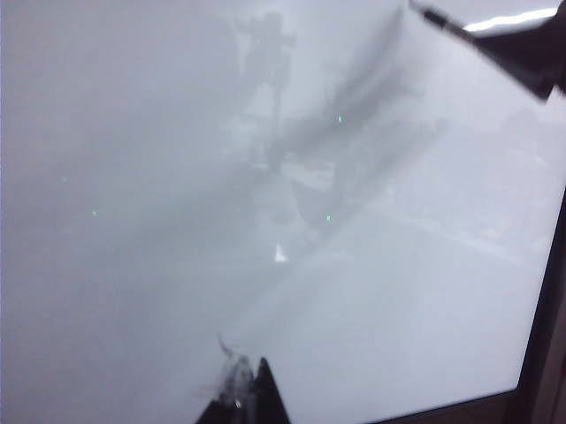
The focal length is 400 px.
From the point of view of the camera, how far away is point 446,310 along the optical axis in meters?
0.601

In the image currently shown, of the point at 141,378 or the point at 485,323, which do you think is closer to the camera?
the point at 141,378

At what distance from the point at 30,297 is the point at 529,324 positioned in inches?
28.45

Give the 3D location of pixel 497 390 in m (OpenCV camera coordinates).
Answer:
(0.358, 0.308, 0.697)

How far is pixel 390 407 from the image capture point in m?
0.607

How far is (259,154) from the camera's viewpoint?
0.415m

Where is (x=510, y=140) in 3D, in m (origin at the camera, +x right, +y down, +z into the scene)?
(0.303, -0.100, 0.556)

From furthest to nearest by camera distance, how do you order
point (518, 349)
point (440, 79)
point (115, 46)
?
1. point (518, 349)
2. point (440, 79)
3. point (115, 46)

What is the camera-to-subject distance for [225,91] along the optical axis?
1.238 ft

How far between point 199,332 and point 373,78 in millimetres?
344

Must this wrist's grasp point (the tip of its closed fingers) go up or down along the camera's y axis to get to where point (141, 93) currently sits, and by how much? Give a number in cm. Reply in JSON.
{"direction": "up", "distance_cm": 14.0}

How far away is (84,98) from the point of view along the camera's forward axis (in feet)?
1.072

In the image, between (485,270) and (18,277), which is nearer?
(18,277)

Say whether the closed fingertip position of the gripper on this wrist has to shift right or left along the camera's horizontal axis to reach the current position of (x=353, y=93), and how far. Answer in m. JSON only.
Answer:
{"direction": "right", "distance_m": 0.078}

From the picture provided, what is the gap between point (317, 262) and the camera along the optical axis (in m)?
0.499

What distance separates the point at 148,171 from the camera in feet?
1.220

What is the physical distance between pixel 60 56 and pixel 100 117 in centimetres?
5.2

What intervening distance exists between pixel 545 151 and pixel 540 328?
0.313 metres

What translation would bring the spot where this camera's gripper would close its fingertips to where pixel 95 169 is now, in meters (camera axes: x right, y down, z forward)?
(-0.160, -0.076, 0.256)

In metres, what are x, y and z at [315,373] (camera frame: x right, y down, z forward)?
(0.033, 0.215, 0.539)

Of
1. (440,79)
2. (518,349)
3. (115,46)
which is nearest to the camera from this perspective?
(115,46)

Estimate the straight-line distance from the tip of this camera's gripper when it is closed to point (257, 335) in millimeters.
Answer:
410

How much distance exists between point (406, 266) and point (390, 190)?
0.117 meters

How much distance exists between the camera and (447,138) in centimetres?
51.2

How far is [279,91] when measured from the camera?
1.318 ft

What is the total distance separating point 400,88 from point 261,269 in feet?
0.865

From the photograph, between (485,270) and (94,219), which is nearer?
(94,219)
